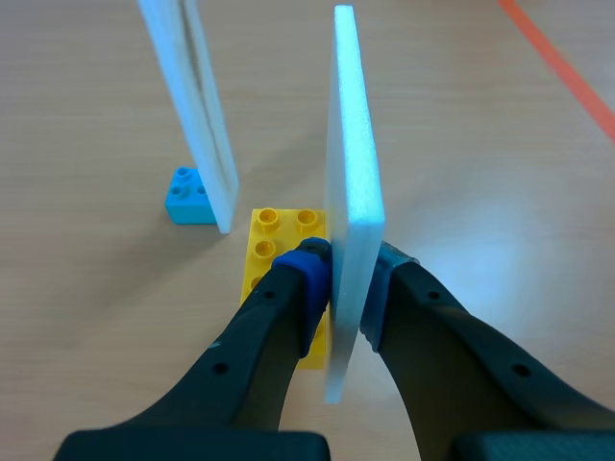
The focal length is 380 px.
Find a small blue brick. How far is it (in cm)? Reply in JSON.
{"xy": [189, 195], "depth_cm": 22.0}
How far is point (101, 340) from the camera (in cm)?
19.3
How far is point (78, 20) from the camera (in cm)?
38.3
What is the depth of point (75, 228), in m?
0.23
